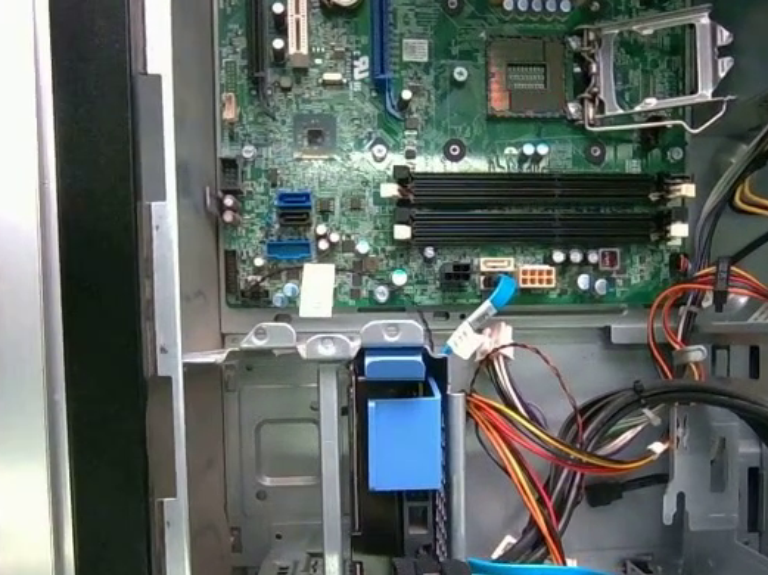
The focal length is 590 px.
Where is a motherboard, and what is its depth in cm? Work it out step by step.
Location: (409, 146)
Opposite edges: (220, 154), (684, 154)
Apparent span = 684 - 220 = 464 px
Real span ≈ 24.4 cm
Distance = focal length × real span / apparent span = 590 × 24.4 / 464 = 31.0 cm
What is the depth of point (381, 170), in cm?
30.1
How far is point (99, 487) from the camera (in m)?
0.145
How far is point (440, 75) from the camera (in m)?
0.302
